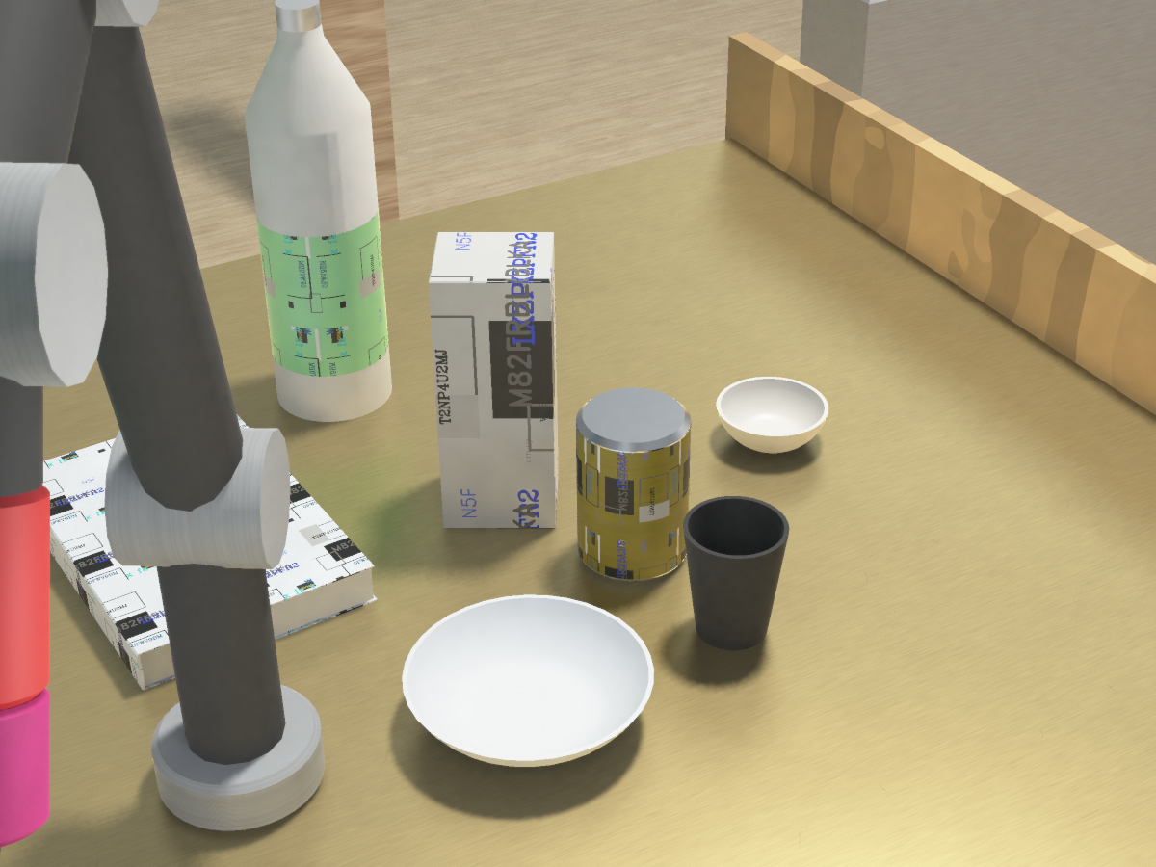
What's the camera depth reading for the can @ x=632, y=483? I'd say 3.8 feet.
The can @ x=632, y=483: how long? 0.4 feet end to end.
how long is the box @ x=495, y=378 close to 0.7 feet
